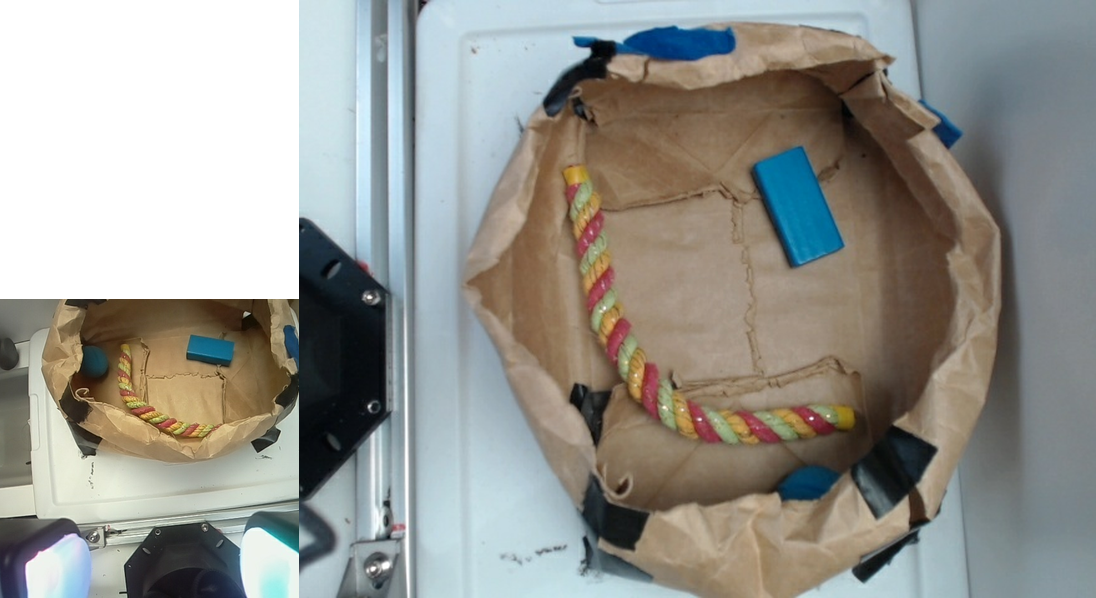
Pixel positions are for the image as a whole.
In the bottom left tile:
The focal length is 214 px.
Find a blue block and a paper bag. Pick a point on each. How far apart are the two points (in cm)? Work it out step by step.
Blue block: at (210, 349), depth ≈ 28.3 cm
Paper bag: at (155, 437), depth ≈ 16.8 cm
Gap in the image plane ≈ 15.0 cm
Depth gap = 28.3 − 16.8 = 11.5 cm
Distance = √(gap in the image plane² + depth gap²) = √(15.0² + 11.5²) = 18.9 cm
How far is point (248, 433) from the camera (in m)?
0.174
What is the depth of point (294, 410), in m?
0.293
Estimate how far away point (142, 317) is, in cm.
29.5
